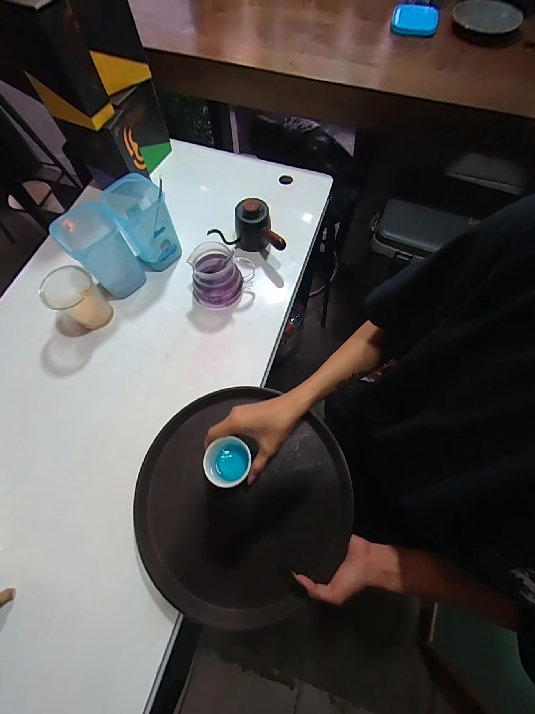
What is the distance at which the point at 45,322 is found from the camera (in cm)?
56.7

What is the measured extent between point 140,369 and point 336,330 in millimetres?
1174

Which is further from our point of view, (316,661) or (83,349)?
(316,661)

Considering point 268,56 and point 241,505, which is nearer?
point 241,505

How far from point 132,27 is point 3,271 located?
5.482 ft

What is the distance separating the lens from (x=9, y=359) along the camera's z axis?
21.72 inches

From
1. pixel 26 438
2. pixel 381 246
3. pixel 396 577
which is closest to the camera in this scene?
pixel 396 577

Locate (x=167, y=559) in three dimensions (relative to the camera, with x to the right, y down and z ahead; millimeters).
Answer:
(-151, 307, 432)

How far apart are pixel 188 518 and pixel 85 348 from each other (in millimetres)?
366

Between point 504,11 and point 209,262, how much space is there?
79.5cm

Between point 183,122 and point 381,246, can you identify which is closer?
point 381,246

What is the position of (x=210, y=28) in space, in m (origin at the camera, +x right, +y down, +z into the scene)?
(-0.130, -0.753, 0.656)

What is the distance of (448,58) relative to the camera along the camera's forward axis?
1.831 ft

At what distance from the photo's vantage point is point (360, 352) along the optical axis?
1.386 ft

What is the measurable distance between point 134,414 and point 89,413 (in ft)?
0.268

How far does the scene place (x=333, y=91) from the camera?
1.911 feet

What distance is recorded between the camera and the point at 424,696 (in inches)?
38.50

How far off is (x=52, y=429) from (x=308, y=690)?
1.254 meters

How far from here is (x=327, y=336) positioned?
1532 mm

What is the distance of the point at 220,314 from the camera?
583mm

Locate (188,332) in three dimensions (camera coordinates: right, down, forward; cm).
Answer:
(-15.6, -4.9, 56.4)

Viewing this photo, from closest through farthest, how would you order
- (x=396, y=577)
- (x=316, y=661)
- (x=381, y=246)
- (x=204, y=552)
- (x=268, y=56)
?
(x=396, y=577), (x=204, y=552), (x=268, y=56), (x=381, y=246), (x=316, y=661)

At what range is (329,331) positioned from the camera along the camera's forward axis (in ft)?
5.017
